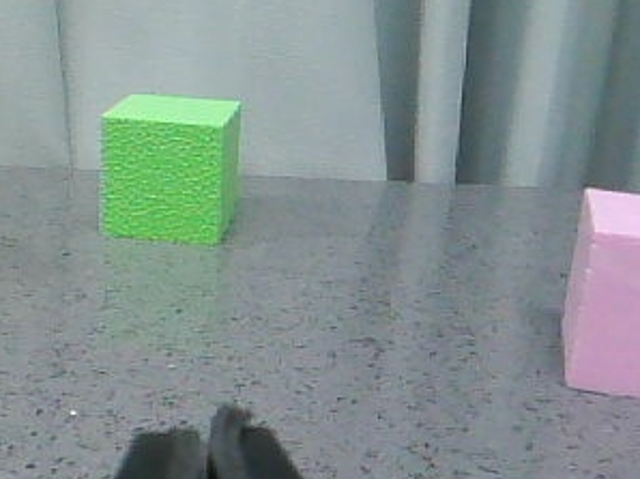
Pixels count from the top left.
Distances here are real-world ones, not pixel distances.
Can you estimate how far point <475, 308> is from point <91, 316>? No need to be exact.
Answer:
That's roughly 16 centimetres.
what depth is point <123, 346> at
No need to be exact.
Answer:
Roughly 39 centimetres.
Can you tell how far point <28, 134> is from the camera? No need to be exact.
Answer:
63 centimetres from the camera.
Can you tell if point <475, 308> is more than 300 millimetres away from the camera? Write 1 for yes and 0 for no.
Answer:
1
